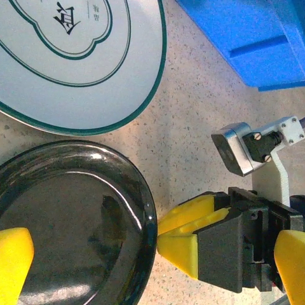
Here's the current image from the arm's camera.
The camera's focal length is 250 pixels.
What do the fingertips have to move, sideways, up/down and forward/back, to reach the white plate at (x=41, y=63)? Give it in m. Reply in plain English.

To get to the white plate at (x=41, y=63): 0.074 meters to the left, 0.051 meters up and 0.100 meters forward.

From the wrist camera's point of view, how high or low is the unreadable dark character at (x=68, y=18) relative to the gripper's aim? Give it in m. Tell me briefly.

You need 0.078 meters up.

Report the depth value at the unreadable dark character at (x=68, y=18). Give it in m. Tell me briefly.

Estimated at 0.173 meters.

